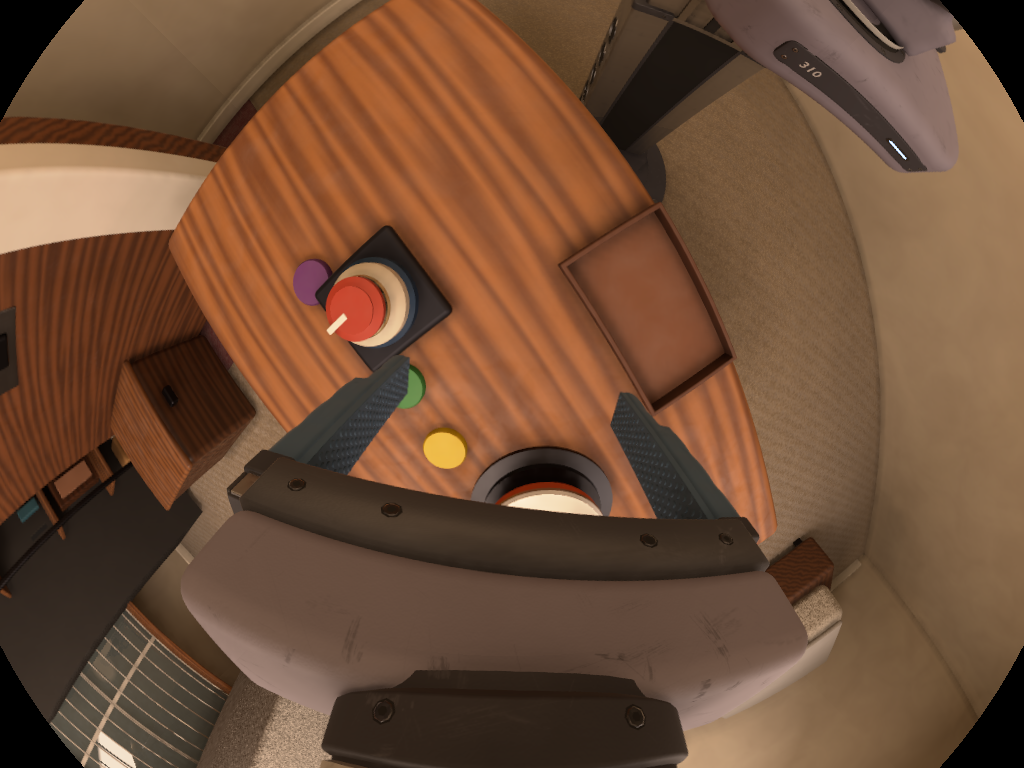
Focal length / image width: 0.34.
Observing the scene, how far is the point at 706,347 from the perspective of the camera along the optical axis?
0.399m

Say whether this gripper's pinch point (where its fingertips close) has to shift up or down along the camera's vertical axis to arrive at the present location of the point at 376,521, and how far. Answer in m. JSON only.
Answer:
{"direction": "down", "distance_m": 0.023}

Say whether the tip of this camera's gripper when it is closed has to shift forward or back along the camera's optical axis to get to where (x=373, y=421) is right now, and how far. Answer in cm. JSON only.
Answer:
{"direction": "back", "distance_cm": 5.8}

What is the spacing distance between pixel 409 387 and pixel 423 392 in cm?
1.9

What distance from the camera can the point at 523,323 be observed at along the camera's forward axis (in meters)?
0.398

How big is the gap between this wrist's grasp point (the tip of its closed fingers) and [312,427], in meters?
0.123

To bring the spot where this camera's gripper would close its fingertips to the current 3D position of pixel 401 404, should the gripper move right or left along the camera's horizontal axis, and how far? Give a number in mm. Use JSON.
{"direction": "left", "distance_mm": 141}

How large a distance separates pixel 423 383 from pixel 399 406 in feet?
0.150

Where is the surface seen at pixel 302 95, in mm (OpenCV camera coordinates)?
(-280, -385, 286)

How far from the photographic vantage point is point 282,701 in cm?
89.9

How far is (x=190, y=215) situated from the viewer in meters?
0.332

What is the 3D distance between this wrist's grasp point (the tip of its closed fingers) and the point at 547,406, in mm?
231

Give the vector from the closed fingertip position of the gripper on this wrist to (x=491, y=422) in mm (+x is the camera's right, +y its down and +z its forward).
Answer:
(-27, 44, 234)

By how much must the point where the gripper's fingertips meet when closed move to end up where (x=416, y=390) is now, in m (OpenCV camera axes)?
(-0.119, 0.003, 0.208)

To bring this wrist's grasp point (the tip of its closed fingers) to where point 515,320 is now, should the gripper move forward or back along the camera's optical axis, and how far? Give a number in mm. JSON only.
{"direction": "forward", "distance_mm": 189}

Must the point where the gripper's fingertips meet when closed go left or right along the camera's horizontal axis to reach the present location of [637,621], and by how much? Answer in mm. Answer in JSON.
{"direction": "right", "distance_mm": 21}

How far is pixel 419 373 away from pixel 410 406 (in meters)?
0.045

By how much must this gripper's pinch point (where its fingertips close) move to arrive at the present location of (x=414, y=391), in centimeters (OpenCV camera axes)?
(-12.1, 0.4, 20.9)

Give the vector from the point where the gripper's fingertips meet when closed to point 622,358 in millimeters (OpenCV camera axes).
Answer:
(127, -35, 177)

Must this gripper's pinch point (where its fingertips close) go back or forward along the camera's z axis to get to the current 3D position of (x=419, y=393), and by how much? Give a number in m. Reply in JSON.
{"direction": "forward", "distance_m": 0.210}
